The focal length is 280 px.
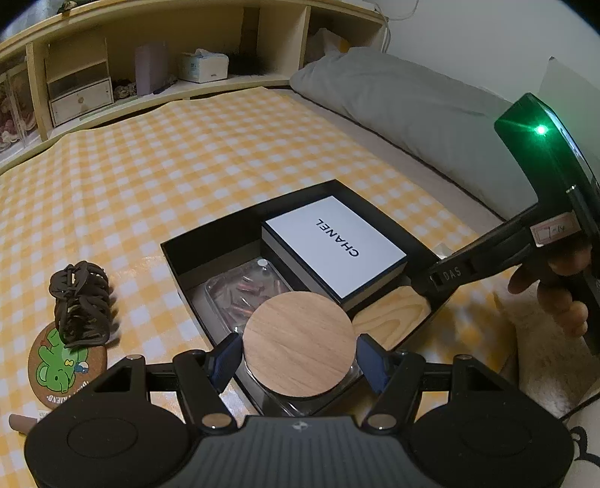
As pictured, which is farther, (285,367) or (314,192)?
(314,192)

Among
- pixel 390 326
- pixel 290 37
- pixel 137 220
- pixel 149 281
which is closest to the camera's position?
pixel 390 326

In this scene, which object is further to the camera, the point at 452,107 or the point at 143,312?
the point at 452,107

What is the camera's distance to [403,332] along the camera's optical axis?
0.23 metres

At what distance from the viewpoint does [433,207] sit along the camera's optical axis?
0.41 metres

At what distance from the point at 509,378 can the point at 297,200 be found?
0.979 feet

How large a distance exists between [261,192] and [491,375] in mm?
344

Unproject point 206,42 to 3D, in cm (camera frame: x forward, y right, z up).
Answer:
(62.3, -29.2, 72.2)

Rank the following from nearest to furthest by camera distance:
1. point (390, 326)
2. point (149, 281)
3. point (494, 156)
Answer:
point (390, 326) < point (149, 281) < point (494, 156)

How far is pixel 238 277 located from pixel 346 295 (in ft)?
0.36

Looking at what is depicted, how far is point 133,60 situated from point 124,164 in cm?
46.3

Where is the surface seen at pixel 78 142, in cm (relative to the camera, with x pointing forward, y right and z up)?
(37.3, -43.1, 25.4)

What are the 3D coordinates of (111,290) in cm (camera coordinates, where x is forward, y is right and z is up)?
(24.5, -19.6, -1.8)

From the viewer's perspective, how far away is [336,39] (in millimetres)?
729

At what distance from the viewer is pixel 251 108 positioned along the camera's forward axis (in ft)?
1.76

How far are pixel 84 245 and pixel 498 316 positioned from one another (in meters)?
0.51

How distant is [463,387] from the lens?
0.07 metres

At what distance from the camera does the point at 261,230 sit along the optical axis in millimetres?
277

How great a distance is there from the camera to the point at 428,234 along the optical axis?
0.36 m

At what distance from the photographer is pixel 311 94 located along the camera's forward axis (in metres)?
0.60

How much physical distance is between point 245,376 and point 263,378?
8.8 cm

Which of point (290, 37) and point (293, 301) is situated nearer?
point (293, 301)

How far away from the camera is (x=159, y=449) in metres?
0.05
